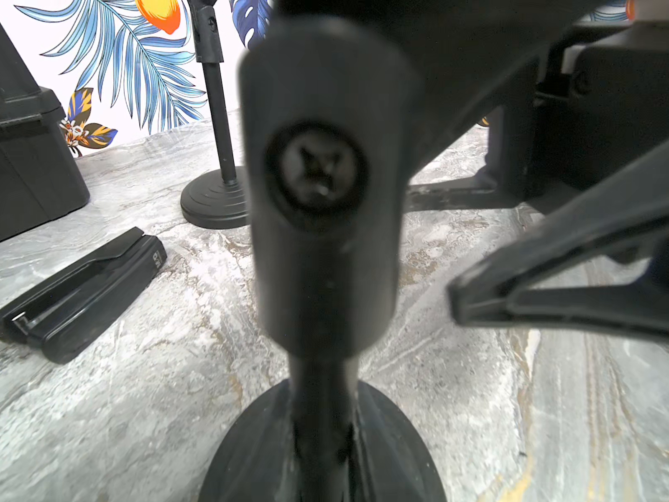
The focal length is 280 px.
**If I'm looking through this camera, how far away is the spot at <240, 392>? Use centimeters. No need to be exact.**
17

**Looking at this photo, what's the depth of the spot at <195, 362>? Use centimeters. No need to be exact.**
18

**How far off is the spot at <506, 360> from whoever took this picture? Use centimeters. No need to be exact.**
19

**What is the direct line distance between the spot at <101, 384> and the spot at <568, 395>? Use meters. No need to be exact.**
0.28

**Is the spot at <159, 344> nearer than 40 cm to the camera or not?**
Yes.

